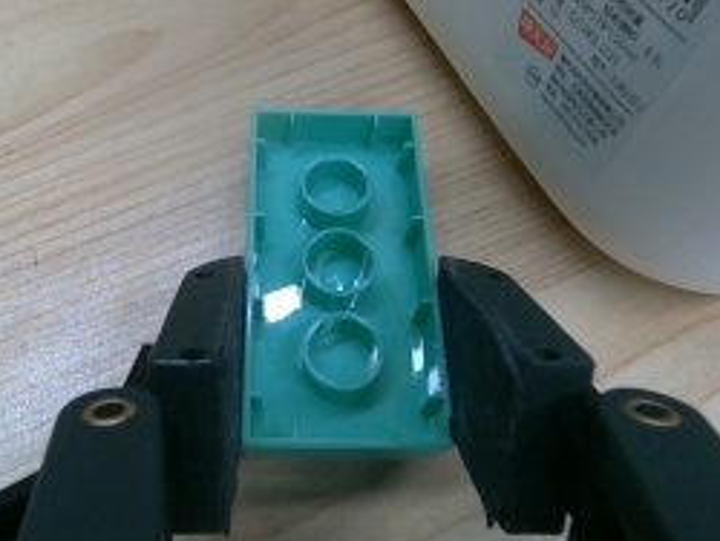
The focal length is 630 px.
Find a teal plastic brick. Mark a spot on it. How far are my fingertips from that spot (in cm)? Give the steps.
Where the fingertips would meet: at (333, 318), depth ≈ 11.4 cm
Teal plastic brick: at (344, 352), depth ≈ 9.2 cm
Ahead = object depth − fingertip depth = 9.2 − 11.4 = -2.2 cm
Right of the fingertips ≈ 0.0 cm
Down from the fingertips ≈ 0.4 cm
Total distance = √(ahead² + right² + down²) = √((-2.2)² + 0.0² + 0.4²) = 2.2 cm
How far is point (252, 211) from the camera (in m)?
0.096
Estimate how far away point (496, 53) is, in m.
0.112
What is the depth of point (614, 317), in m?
0.118
